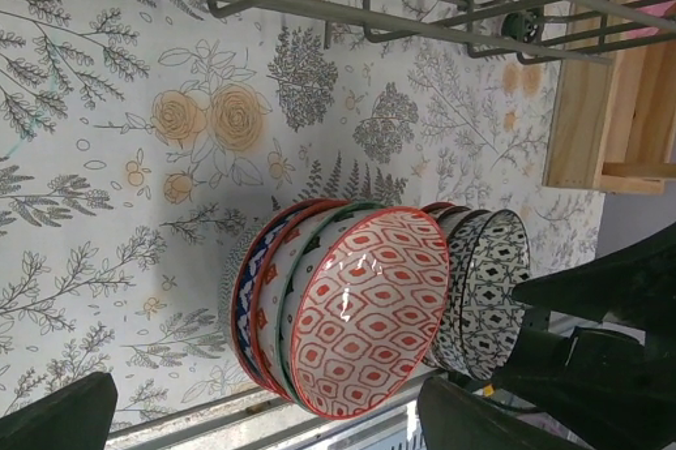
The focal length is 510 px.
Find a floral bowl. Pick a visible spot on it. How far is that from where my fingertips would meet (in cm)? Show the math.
Where the fingertips would meet: at (262, 360), depth ≈ 14.9 cm
Floral bowl: at (371, 305), depth ≈ 31.7 cm
Forward = object depth - fingertip depth = 31.7 - 14.9 = 16.8 cm
Right of the fingertips ≈ 6.3 cm
Down from the fingertips ≈ -1.3 cm
Straight-line distance = sqrt(forward^2 + right^2 + down^2) = sqrt(16.8^2 + 6.3^2 + (-1.3)^2) = 18.0 cm
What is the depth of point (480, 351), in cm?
37.1
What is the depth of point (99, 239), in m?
0.273
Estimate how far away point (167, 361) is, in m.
0.315
